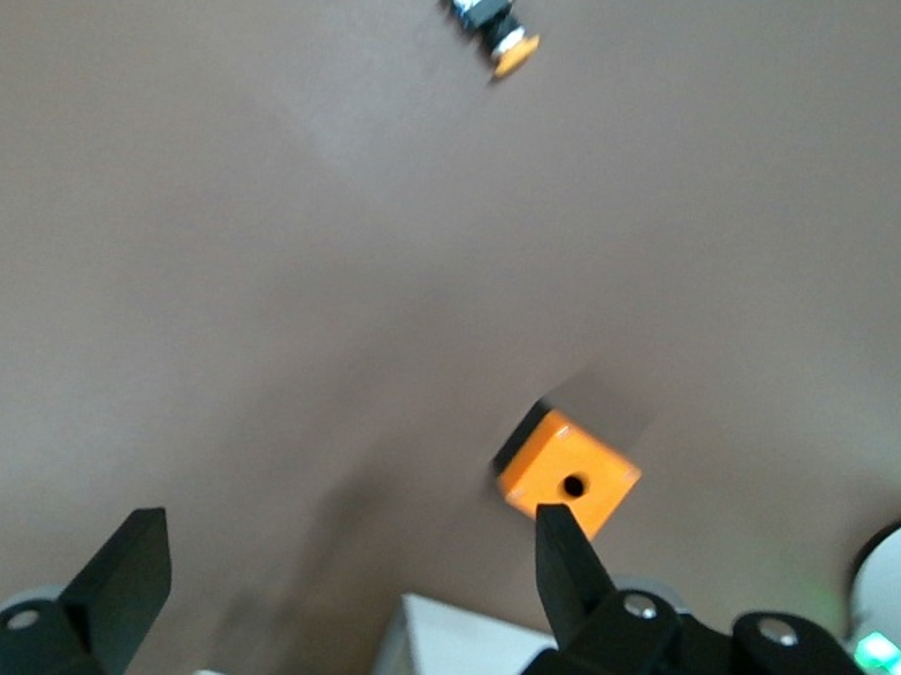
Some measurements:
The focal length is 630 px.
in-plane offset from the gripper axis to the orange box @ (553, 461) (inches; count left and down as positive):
-5, 4
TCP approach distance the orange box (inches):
12
